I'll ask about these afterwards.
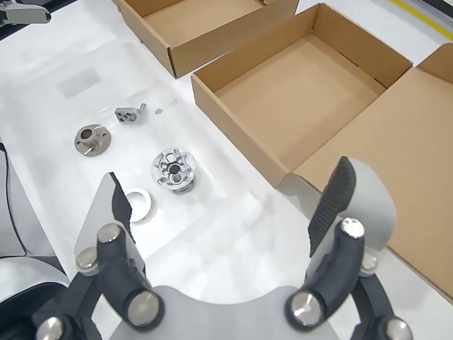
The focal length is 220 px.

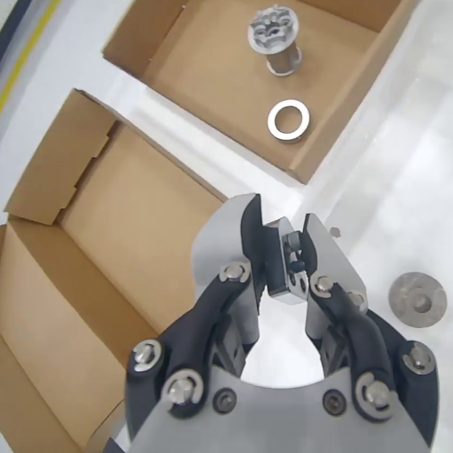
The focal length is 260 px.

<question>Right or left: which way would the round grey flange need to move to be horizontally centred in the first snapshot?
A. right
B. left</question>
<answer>A</answer>
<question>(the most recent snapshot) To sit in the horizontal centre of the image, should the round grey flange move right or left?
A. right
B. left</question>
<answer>B</answer>
